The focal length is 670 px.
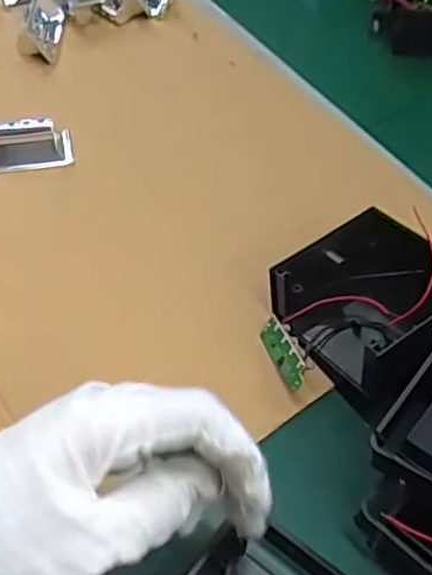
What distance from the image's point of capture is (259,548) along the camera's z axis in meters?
0.321

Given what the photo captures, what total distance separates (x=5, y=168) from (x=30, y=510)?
1.043 feet

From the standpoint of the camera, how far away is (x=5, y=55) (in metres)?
0.542

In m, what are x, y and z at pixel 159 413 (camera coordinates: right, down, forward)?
(-0.019, 0.042, 0.220)

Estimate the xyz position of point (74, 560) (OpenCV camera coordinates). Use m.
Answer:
(-0.046, 0.088, 0.208)

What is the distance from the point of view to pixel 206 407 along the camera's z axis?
0.223 meters

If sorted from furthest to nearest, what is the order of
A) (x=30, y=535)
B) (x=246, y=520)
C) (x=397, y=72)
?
(x=397, y=72) > (x=246, y=520) > (x=30, y=535)

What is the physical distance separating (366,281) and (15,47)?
1.146 feet

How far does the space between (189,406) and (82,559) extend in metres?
0.060

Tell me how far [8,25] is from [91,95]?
10.5 centimetres

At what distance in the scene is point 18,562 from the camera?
0.679 ft

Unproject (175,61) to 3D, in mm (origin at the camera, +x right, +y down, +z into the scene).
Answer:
(-34, -186, 561)

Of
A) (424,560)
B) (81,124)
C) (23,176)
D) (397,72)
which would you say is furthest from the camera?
(397,72)

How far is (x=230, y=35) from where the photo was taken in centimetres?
55.9

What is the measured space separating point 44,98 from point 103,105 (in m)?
0.046

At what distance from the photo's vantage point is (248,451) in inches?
8.79

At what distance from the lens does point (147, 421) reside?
0.219 meters

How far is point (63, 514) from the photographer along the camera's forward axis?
0.207 m

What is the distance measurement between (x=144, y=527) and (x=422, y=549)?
0.470 feet

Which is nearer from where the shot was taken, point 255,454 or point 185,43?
point 255,454

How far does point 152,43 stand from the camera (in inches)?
22.57

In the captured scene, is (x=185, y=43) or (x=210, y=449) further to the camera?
(x=185, y=43)

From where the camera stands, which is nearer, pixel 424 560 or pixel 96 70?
pixel 424 560
